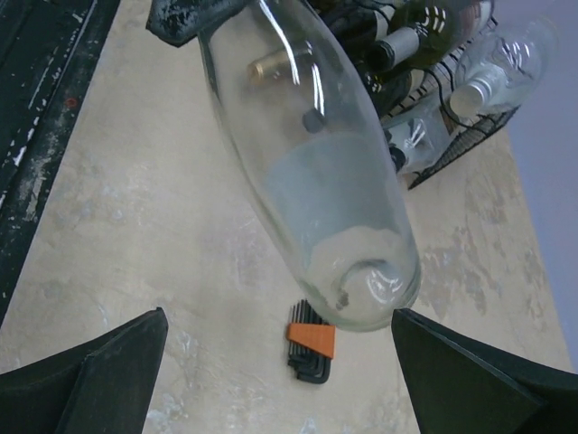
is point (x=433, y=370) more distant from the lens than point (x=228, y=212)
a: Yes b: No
b

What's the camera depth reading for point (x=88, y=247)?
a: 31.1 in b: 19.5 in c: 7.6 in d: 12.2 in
d

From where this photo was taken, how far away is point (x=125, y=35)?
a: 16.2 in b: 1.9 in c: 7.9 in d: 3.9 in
a

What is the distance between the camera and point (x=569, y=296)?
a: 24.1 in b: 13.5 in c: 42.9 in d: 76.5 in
a

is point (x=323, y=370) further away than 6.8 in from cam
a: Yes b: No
a

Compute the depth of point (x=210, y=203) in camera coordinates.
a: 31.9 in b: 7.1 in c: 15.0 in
c

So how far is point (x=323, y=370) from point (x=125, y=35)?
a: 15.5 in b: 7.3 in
a

